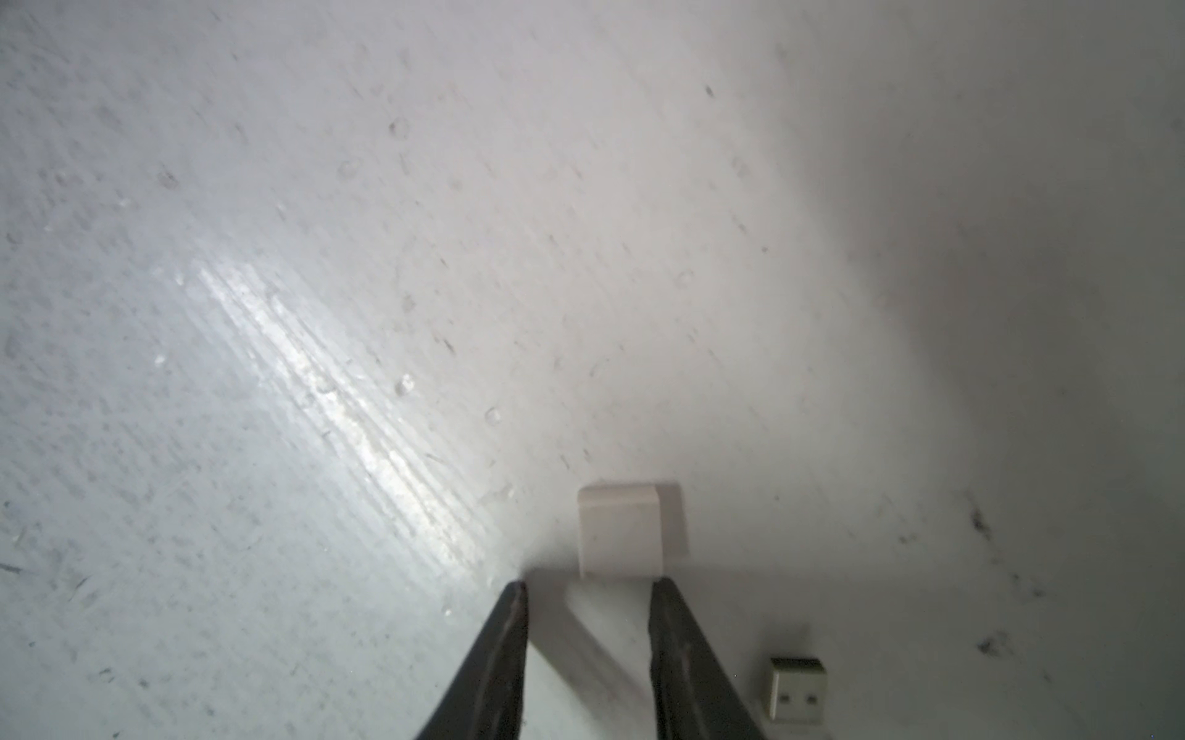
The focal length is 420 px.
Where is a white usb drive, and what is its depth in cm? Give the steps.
Position in the image: (796, 689)
Edges: (764, 690), (826, 693)
Span in the image = √((826 − 764)² + (693 − 690)²) = 62 px
True span ≈ 1.4 cm
Depth = focal length × true span / span in the image = 420 × 1.4 / 62 = 9.5 cm
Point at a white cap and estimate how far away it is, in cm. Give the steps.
Position in the image: (619, 531)
Edges: (619, 486), (621, 576)
Span in the image = √((621 − 619)² + (576 − 486)²) = 90 px
True span ≈ 1.9 cm
Depth = focal length × true span / span in the image = 420 × 1.9 / 90 = 8.9 cm
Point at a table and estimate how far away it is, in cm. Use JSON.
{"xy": [321, 256], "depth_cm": 8.5}
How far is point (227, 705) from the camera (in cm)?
10.0
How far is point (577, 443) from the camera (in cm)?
9.1
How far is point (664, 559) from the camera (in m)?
0.095
